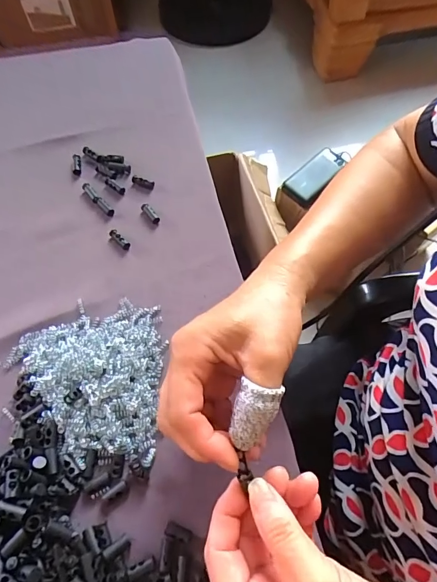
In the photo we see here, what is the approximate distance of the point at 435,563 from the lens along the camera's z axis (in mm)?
244

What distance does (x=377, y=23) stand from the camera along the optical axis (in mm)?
1296

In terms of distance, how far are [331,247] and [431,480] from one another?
0.169 metres

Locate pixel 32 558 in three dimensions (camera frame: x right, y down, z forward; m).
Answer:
(-0.120, 0.172, 0.252)

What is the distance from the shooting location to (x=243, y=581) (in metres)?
0.206

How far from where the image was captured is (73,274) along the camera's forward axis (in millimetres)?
378

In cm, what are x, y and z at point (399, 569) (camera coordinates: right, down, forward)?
(13.0, 19.9, 28.1)

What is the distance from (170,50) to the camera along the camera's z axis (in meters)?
0.544

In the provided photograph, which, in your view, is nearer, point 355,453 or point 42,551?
point 42,551

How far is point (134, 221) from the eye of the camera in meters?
0.406

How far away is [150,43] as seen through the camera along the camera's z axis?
0.544 m

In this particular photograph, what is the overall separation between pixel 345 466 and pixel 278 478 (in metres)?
0.151

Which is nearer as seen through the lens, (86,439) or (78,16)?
(86,439)

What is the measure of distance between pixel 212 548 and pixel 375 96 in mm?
1752

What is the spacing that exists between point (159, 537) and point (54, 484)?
84 millimetres

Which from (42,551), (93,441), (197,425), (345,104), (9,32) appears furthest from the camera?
(345,104)

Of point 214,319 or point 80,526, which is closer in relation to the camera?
point 214,319

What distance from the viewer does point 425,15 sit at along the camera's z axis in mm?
1348

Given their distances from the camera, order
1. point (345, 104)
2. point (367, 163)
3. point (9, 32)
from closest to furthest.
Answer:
point (367, 163) → point (9, 32) → point (345, 104)

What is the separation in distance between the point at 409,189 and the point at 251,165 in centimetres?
59.4

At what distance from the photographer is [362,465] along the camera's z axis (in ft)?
1.154

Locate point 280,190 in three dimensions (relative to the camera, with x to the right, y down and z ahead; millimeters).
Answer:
(139, -225, 874)

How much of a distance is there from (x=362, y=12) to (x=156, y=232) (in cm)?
130.9
